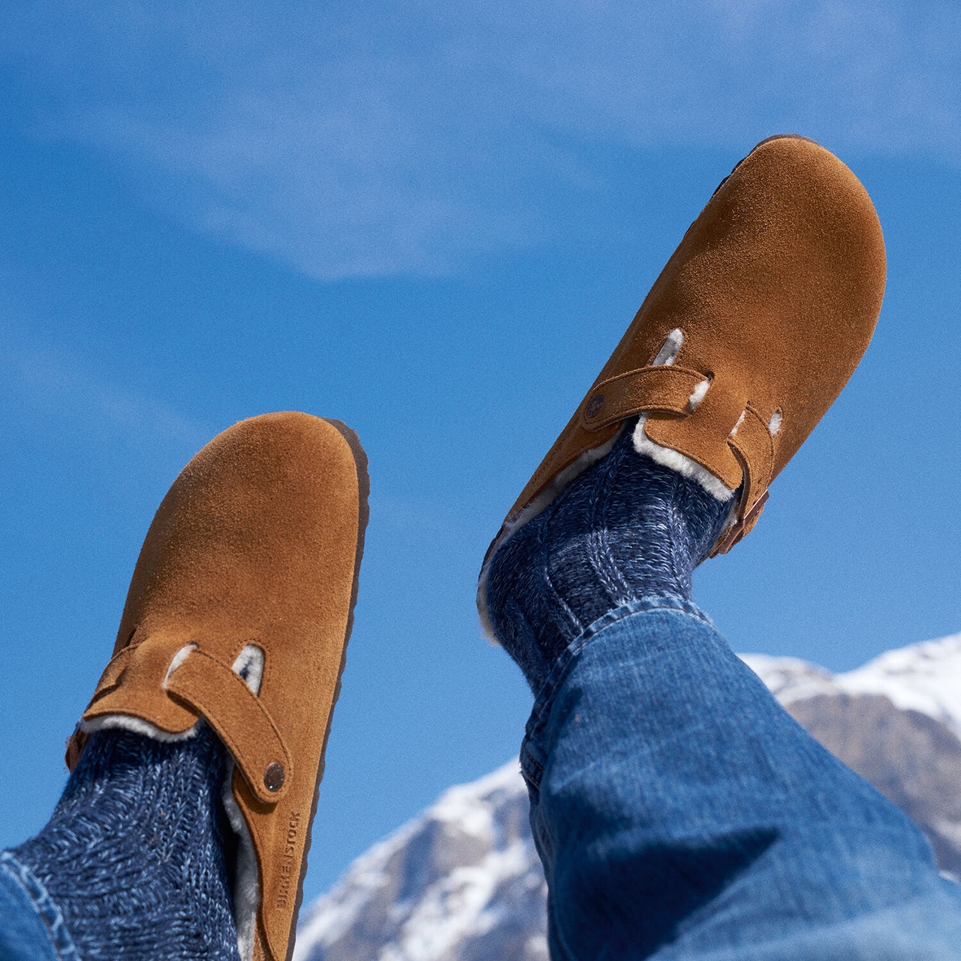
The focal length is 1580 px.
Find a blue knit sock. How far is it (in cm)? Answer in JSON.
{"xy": [597, 555], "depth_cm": 57.4}
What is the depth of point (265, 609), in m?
0.656
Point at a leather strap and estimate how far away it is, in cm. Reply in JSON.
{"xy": [236, 723], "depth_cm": 60.3}
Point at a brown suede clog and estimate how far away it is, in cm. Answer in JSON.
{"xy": [736, 335], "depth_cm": 68.3}
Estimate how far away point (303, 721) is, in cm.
64.2
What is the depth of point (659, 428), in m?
0.642
